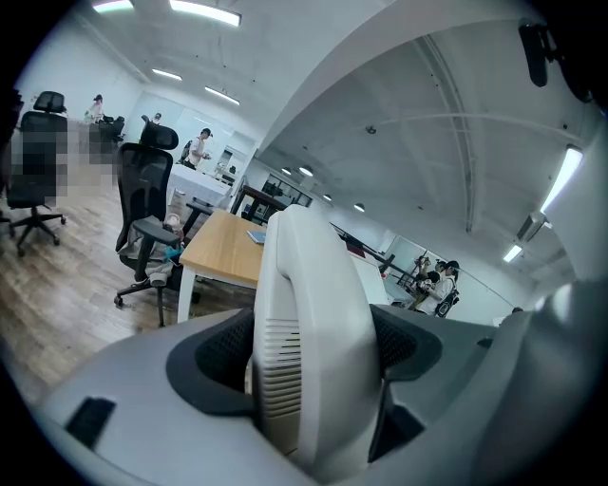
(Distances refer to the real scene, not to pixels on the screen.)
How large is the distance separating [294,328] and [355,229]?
625.7 cm

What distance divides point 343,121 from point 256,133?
3097 mm

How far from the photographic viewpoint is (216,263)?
501 millimetres

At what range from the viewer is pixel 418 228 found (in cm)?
438.6

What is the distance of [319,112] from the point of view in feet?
8.857

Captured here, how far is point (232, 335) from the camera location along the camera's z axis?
0.062 m

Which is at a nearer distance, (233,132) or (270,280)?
(270,280)

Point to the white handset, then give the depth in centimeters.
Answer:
[313,323], 6.2 centimeters

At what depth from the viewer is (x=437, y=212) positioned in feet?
12.259

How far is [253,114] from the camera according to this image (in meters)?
3.595

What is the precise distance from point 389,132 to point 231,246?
350.1cm

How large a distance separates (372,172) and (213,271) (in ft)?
15.918

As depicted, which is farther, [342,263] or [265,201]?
[265,201]

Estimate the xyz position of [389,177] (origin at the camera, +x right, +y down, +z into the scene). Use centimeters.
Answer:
(255.0, -189.2, 380.4)

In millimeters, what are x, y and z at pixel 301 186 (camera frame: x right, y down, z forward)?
(-143, -2214, 5704)

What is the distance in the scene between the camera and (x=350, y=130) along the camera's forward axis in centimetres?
285.6

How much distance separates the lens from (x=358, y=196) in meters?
5.723

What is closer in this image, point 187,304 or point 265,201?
point 187,304
